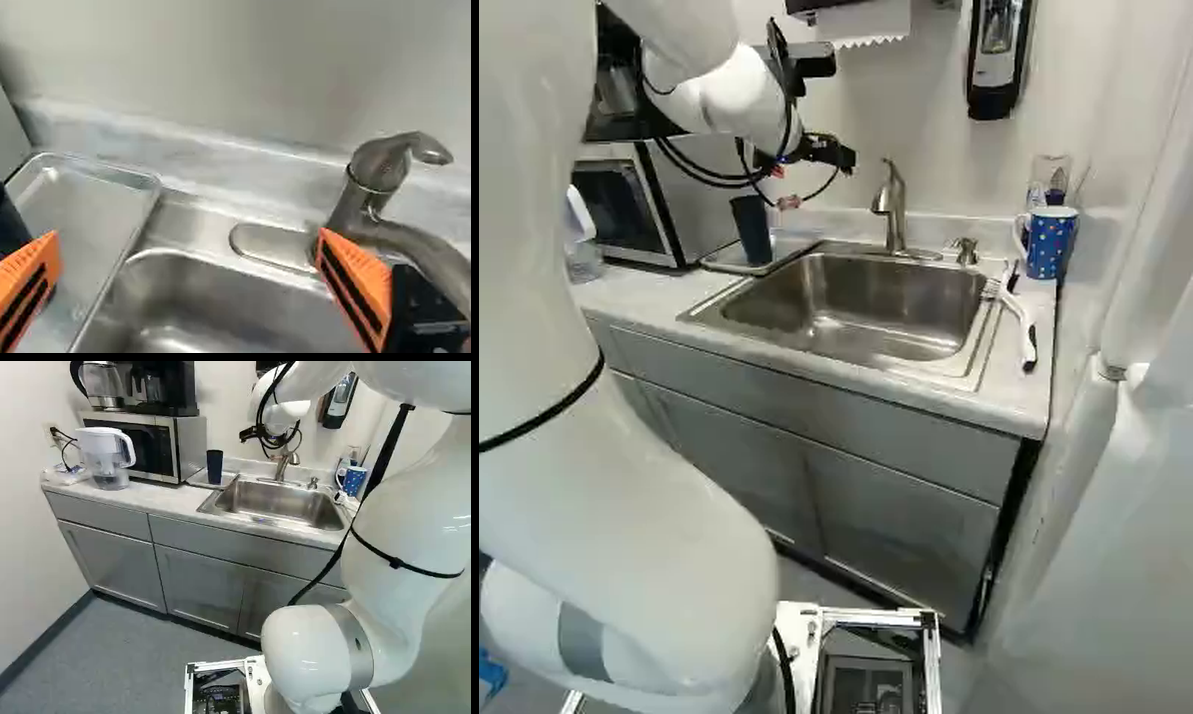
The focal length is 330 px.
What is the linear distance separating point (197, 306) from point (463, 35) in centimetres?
46.4

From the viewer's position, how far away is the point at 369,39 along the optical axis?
353 mm

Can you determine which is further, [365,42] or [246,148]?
[246,148]

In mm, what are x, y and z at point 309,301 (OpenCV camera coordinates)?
(89, 158, 436)

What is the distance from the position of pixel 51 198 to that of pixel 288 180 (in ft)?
1.202

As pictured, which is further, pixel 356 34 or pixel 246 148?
pixel 246 148

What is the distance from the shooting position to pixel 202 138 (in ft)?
1.526

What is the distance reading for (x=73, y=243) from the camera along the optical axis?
0.430 metres

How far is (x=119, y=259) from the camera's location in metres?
0.405

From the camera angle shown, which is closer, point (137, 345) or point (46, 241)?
point (46, 241)

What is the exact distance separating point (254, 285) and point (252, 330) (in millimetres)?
114

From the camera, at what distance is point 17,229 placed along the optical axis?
284mm

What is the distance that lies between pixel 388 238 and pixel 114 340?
1.225ft

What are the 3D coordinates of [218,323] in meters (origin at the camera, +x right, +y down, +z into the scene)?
(-0.031, 0.232, 0.524)

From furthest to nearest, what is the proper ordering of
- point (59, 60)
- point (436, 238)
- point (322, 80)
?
point (59, 60) → point (322, 80) → point (436, 238)

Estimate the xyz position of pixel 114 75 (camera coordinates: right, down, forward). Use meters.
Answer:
(-0.175, -0.145, 0.442)

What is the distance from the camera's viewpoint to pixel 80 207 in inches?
18.56

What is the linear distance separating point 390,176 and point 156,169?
33.1cm

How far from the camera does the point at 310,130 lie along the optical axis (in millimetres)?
446

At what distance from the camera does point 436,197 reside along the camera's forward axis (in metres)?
0.444

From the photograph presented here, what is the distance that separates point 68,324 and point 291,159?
0.342 m

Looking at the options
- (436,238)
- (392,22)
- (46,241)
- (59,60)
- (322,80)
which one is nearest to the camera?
(46,241)

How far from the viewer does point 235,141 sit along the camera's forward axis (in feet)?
1.521
